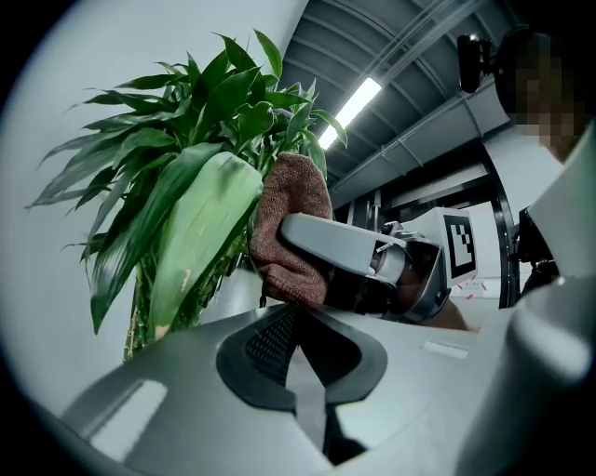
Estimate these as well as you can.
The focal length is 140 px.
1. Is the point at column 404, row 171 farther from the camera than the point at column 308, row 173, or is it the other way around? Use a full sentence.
In terms of distance to the camera, between the point at column 404, row 171 and the point at column 308, row 173 the larger belongs to the point at column 404, row 171.
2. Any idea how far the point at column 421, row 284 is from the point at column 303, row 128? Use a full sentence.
Taking depth into account, the point at column 421, row 284 and the point at column 303, row 128 are 39.3 cm apart.
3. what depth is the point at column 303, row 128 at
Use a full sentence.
The range from the camera to the point at column 303, row 128 is 31.0 cm.
